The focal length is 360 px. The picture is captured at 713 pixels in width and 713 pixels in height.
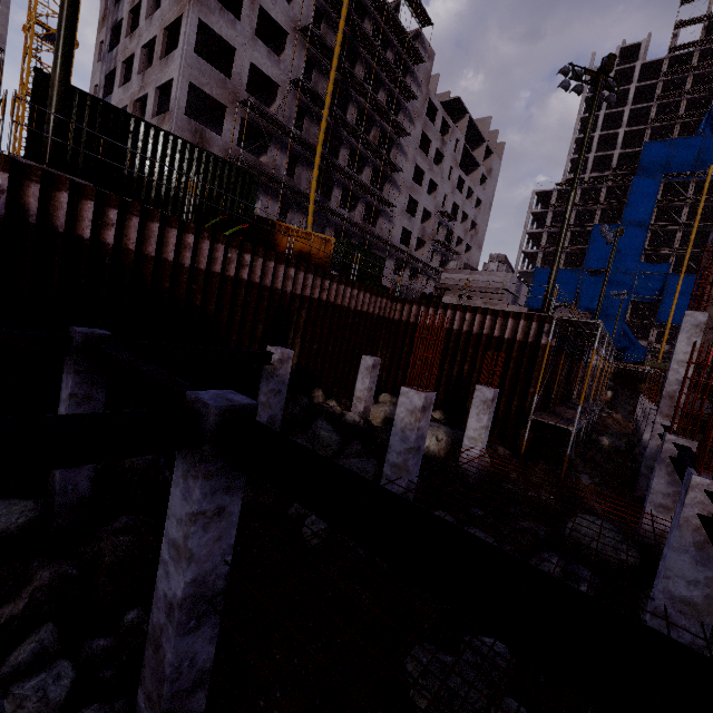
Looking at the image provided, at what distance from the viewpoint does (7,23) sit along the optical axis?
32.7 metres

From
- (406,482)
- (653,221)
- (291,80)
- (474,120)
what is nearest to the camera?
(406,482)

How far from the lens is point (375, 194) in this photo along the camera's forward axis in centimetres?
3869

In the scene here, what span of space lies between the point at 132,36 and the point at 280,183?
53.8 ft

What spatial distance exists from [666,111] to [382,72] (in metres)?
63.2

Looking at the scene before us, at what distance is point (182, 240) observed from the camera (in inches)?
414

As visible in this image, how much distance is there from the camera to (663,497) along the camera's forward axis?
9.09 metres

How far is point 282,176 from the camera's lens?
100ft

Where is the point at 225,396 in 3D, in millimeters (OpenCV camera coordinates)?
(-1605, 485, 4371)

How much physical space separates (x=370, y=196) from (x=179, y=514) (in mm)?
40632

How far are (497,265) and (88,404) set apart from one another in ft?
62.7

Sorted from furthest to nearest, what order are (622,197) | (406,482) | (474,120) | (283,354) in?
(622,197)
(474,120)
(283,354)
(406,482)

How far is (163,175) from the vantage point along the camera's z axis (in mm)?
10961

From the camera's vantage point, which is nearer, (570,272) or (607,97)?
(607,97)

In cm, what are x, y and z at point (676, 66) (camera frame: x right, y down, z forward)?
(5829, -5281, 6488)

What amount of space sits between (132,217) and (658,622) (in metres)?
13.5

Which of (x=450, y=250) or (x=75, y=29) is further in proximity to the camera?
(x=450, y=250)

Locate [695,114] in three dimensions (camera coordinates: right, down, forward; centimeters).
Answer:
(5692, -4065, 5981)

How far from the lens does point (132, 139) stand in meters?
10.2

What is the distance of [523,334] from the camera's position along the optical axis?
15.8m

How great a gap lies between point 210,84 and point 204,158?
18.9m

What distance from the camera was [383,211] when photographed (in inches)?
1665

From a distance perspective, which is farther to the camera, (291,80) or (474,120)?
(474,120)
